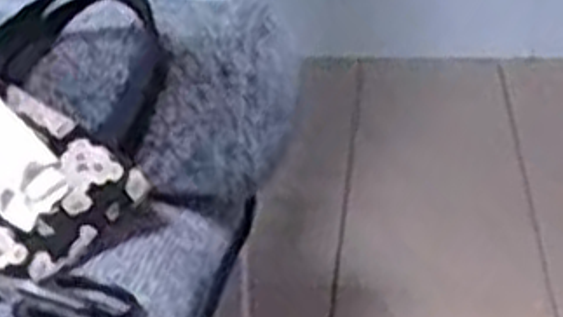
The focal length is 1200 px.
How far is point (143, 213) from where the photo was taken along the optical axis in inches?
35.97

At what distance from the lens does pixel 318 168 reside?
5.854 ft

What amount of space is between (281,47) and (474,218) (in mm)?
922

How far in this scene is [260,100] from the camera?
3.040 ft

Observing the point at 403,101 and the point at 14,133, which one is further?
the point at 403,101

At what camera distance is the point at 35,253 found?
2.731 ft

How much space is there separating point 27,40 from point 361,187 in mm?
949

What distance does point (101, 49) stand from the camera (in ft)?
3.023

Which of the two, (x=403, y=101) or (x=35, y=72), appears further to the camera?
(x=403, y=101)

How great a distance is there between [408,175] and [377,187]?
6.3 centimetres

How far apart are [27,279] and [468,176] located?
1.160 metres

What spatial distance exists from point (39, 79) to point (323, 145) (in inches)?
36.06

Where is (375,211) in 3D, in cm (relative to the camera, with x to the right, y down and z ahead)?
(14.0, 7.9, 178.5)

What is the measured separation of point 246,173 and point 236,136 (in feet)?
0.100

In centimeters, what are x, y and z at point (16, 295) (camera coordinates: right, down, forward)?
(-17.7, 9.2, 79.9)

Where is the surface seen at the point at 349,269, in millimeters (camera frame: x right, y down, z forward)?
(95, 154, 1672)

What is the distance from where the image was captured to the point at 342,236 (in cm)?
173.9

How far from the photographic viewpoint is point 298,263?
1658mm

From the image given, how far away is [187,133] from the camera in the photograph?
3.023 feet

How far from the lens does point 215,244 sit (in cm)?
97.8
